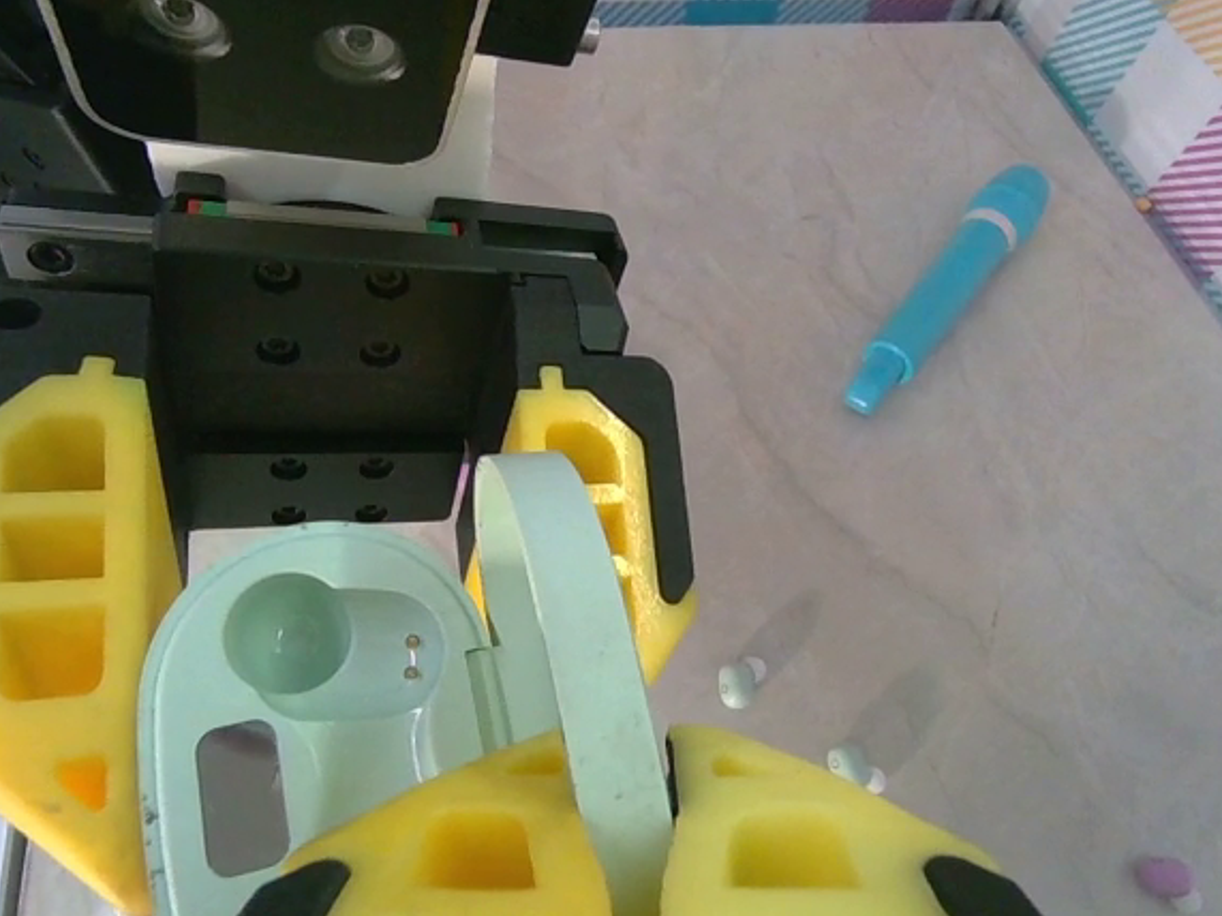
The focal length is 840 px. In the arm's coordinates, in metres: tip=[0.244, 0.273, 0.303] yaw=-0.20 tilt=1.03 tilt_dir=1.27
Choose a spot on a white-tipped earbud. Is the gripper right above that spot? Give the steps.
White-tipped earbud: at (848, 754)
Going straight down, the gripper lands at: (634, 773)
Error right in the image ~ 0.148 m
Error up in the image ~ 0.071 m
Image right, in the arm's axes = (cos(yaw), sin(yaw)) = (cos(-0.20), sin(-0.20)) = (0.980, -0.199)
Image up, in the arm's axes = (-sin(yaw), cos(yaw)) = (0.199, 0.980)
Move = error right * image right + error up * image up = 0.148 * (0.980, -0.199) + 0.071 * (0.199, 0.980) = (0.159, 0.040) m
Target = tip + move = (0.244, 0.273) + (0.159, 0.040) = (0.403, 0.313) m
Distance to move = sqrt(0.159**2 + 0.040**2) = 0.164 m
Lined up (within 0.02 m)? 0.164 >= 0.02, so no
